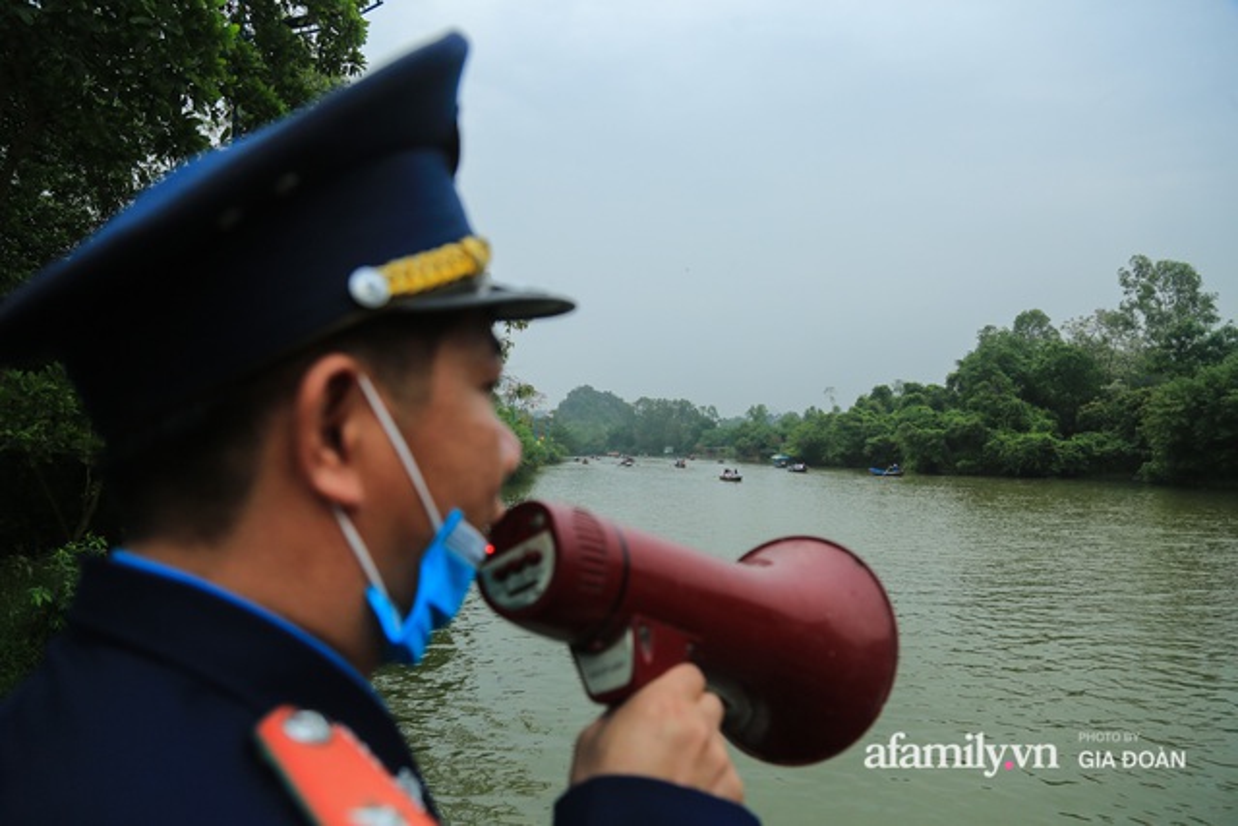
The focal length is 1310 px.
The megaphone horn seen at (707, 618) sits 73.1 cm from the camera.
